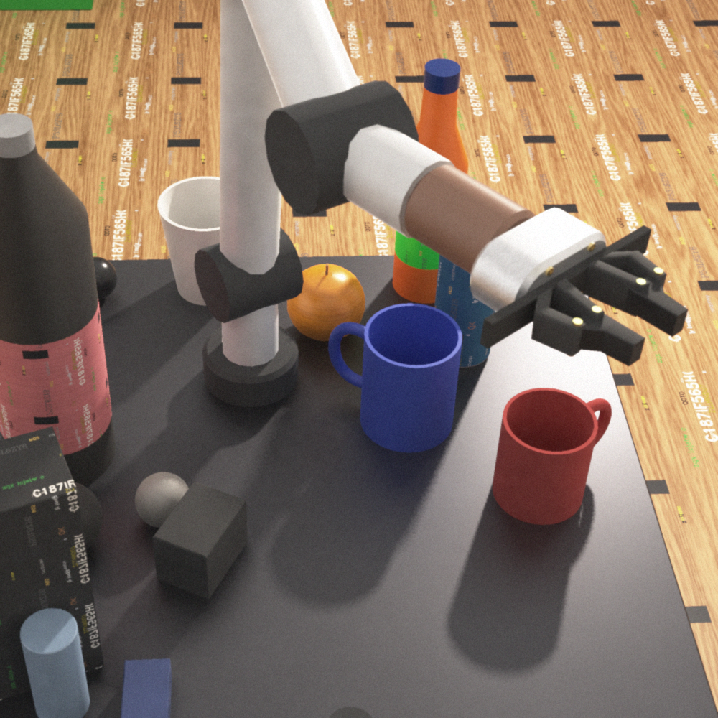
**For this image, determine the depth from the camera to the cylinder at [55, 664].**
87.9 cm

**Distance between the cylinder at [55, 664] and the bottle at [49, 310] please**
24.7 cm

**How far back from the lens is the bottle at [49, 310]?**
96.4 cm

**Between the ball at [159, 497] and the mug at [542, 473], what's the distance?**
29.1 cm

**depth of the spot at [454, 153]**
117.8 cm

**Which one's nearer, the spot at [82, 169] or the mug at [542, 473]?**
the mug at [542, 473]

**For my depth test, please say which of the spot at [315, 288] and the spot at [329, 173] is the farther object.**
the spot at [315, 288]

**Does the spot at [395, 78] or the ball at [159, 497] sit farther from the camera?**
the spot at [395, 78]

